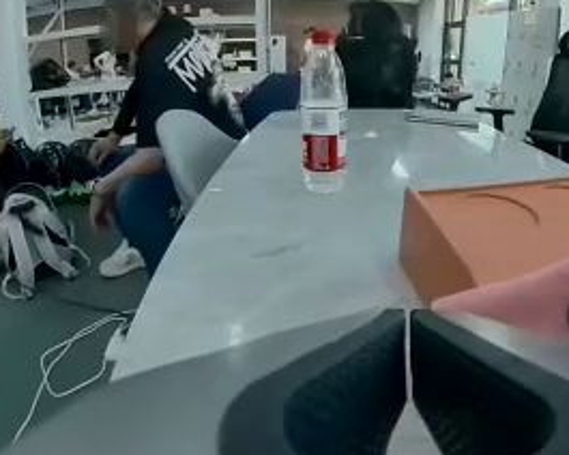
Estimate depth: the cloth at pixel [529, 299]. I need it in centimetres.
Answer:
about 14.2 centimetres
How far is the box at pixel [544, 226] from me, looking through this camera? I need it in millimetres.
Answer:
about 213 millimetres
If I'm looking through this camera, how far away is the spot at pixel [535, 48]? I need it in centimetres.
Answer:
about 238.2 centimetres
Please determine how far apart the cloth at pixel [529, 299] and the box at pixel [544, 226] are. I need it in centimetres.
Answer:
about 11.6 centimetres
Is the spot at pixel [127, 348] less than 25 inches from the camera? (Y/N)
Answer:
Y
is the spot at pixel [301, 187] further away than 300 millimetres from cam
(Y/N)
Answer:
Y
